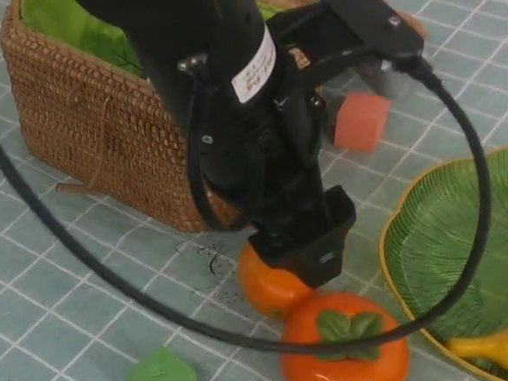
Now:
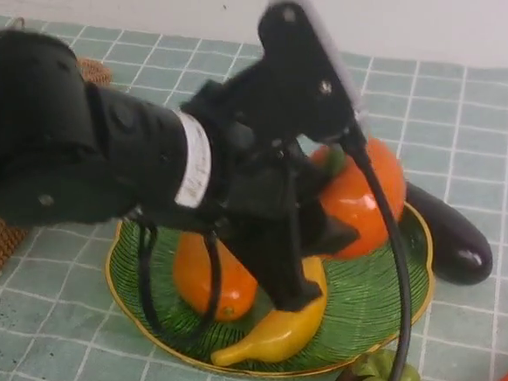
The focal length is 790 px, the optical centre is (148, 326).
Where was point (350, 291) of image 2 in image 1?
out of view
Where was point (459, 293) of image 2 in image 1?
out of view
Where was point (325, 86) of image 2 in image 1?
moved
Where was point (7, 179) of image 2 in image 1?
moved
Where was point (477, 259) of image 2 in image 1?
out of view
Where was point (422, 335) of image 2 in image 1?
out of view
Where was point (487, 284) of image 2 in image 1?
out of view
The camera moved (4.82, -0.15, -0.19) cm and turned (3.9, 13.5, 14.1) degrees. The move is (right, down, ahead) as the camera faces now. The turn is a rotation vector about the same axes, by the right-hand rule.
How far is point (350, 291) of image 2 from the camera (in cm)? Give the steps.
Match in image 1: out of view, so can't triangulate
Estimated depth ≈ 63.6 cm
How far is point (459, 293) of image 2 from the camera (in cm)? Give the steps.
Match in image 1: out of view, so can't triangulate
Estimated depth ≈ 62.8 cm
